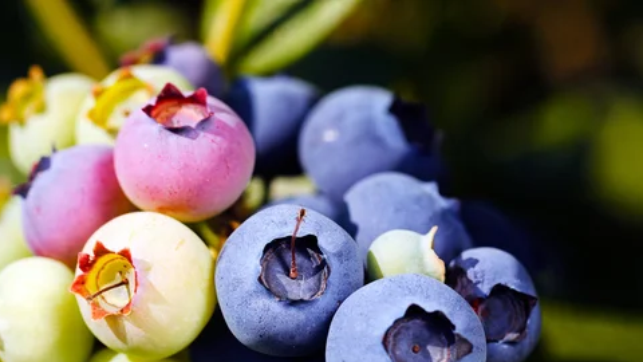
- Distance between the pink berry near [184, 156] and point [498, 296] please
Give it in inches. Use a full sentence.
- Between the pink berry near [184, 156] and point [498, 296], the distance is 1.4 inches.
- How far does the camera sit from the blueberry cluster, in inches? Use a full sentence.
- The estimated depth of the blueberry cluster from the camera is 5.1 inches.
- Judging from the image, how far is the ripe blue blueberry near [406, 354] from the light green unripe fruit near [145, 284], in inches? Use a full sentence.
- The actual distance between the ripe blue blueberry near [406, 354] and the light green unripe fruit near [145, 284] is close to 1.0 inches.
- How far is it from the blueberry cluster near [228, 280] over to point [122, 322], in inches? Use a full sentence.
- Point [122, 322] lies at a distance from the blueberry cluster near [228, 280] of about 0.5 inches.
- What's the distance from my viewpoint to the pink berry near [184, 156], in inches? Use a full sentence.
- Seen from the camera, the pink berry near [184, 156] lies at a depth of 5.4 inches.
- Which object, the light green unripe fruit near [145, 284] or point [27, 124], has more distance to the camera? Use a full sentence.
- Of the light green unripe fruit near [145, 284] and point [27, 124], the one farther from the camera is point [27, 124].
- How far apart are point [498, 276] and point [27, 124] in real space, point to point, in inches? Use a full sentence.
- The vector from point [498, 276] to point [27, 124] has a length of 2.3 inches.
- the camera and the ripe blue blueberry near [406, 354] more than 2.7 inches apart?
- yes
